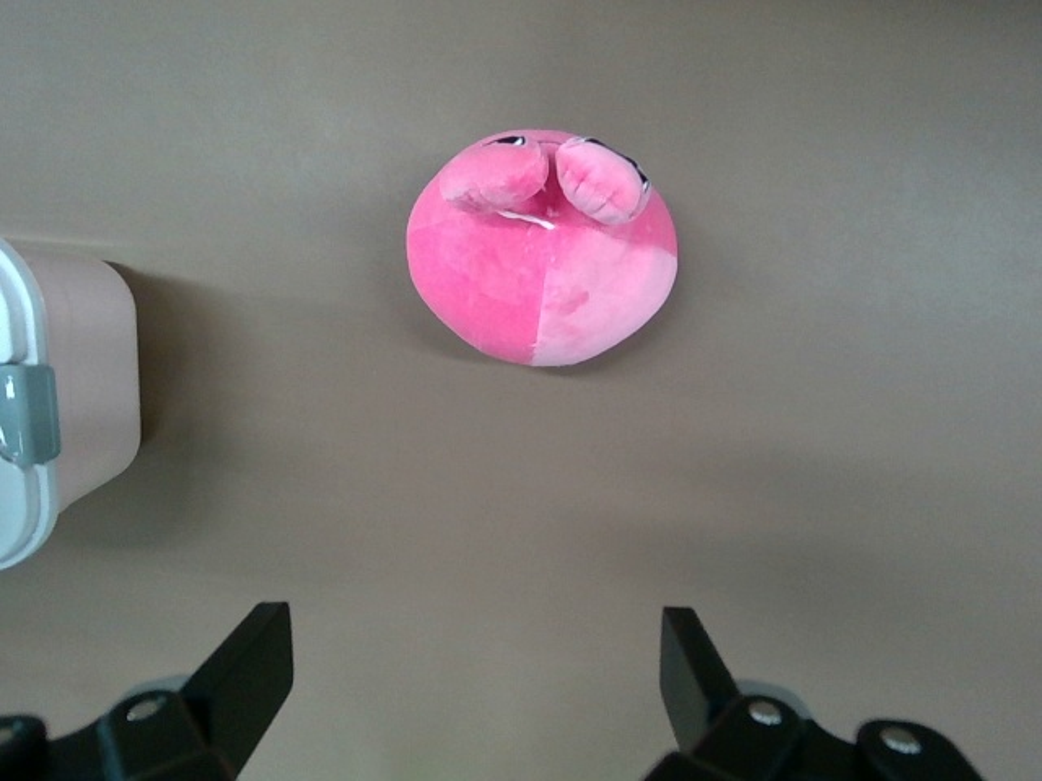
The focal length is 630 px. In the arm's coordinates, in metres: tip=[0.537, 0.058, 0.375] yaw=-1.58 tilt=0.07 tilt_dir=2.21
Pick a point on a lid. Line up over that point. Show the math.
Lid: at (30, 443)
Going straight down, the gripper lands at: (534, 392)
Error right in the picture ≈ -0.316 m
Error up in the picture ≈ -0.006 m
Picture right, in the arm's axes = (cos(yaw), sin(yaw)) = (cos(-1.58), sin(-1.58)) = (-0.009, -1.000)
Picture up, in the arm's axes = (-sin(yaw), cos(yaw)) = (1.000, -0.009)
Move = error right × picture right + error up × picture up = -0.316 × (-0.009, -1.000) + (-0.006) × (1.000, -0.009) = (-0.003, 0.316) m
Goal = tip + move = (0.537, 0.058) + (-0.003, 0.316) = (0.534, 0.374) m
Distance to move = √((-0.003)² + 0.316²) = 0.316 m
Lined up already (within 0.02 m)? 0.316 ≥ 0.02, so no
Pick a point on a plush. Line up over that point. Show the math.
Plush: at (541, 236)
Going straight down, the gripper lands at: (534, 392)
Error right in the picture ≈ 0.010 m
Error up in the picture ≈ 0.117 m
Picture right, in the arm's axes = (cos(yaw), sin(yaw)) = (cos(-1.58), sin(-1.58)) = (-0.009, -1.000)
Picture up, in the arm's axes = (-sin(yaw), cos(yaw)) = (1.000, -0.009)
Move = error right × picture right + error up × picture up = 0.010 × (-0.009, -1.000) + 0.117 × (1.000, -0.009) = (0.117, -0.011) m
Goal = tip + move = (0.537, 0.058) + (0.117, -0.011) = (0.654, 0.047) m
Distance to move = √(0.117² + (-0.011)²) = 0.118 m
Lined up already (within 0.02 m)? 0.118 ≥ 0.02, so no
